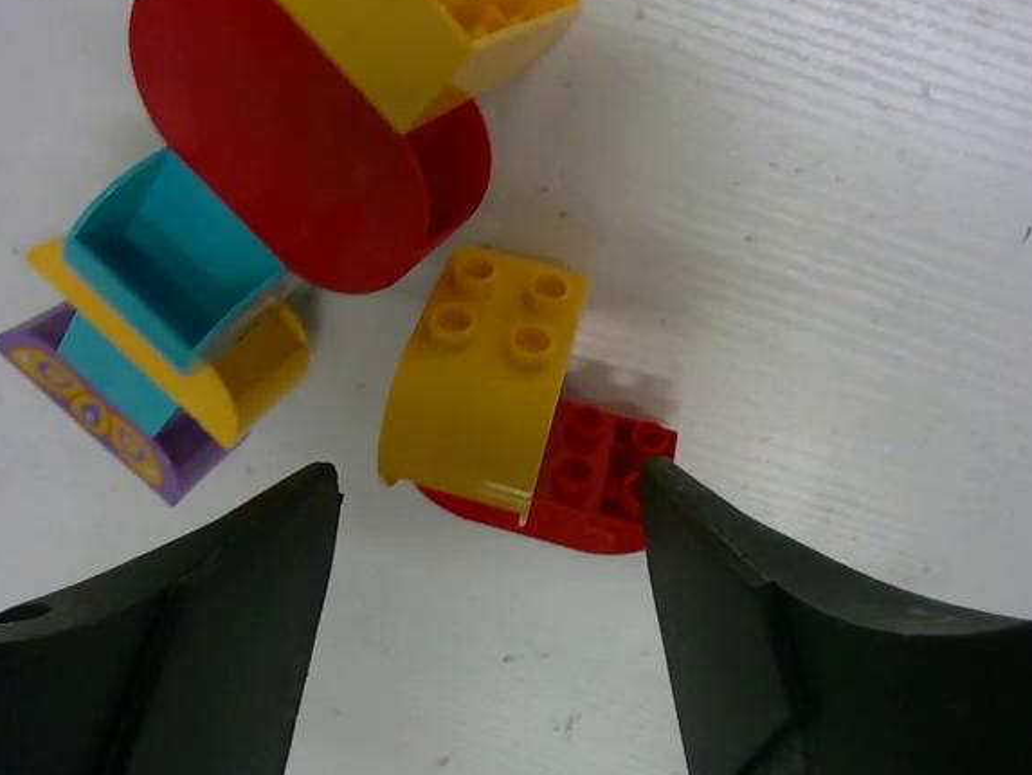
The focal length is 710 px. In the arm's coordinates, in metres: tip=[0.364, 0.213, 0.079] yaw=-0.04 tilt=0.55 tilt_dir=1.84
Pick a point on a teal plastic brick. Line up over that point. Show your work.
Teal plastic brick: pixel (159, 246)
Spot straight below the gripper: (488, 473)
Gap right in the picture ≈ -0.061 m
Gap up in the picture ≈ 0.048 m
Picture right, in the arm's axes = (cos(yaw), sin(yaw)) = (cos(-0.04), sin(-0.04)) = (0.999, -0.040)
Picture up, in the arm's axes = (-sin(yaw), cos(yaw)) = (0.040, 0.999)
Move = gap right · picture right + gap up · picture up = -0.061 · (0.999, -0.040) + 0.048 · (0.040, 0.999) = (-0.059, 0.050) m
Target = tip + move = (0.364, 0.213) + (-0.059, 0.050) = (0.305, 0.263) m
Distance to move = √((-0.059)² + 0.050²) = 0.077 m
Lined up already (within 0.02 m)? 0.077 ≥ 0.02, so no
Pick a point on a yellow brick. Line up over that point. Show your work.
Yellow brick: pixel (470, 404)
Spot straight below the gripper: (488, 473)
Gap right in the picture ≈ -0.002 m
Gap up in the picture ≈ 0.017 m
Picture right, in the arm's axes = (cos(yaw), sin(yaw)) = (cos(-0.04), sin(-0.04)) = (0.999, -0.040)
Picture up, in the arm's axes = (-sin(yaw), cos(yaw)) = (0.040, 0.999)
Move = gap right · picture right + gap up · picture up = -0.002 · (0.999, -0.040) + 0.017 · (0.040, 0.999) = (-0.001, 0.017) m
Target = tip + move = (0.364, 0.213) + (-0.001, 0.017) = (0.363, 0.230) m
Distance to move = √((-0.001)² + 0.017²) = 0.017 m
Lined up already (within 0.02 m)? 0.017 < 0.02, so yes
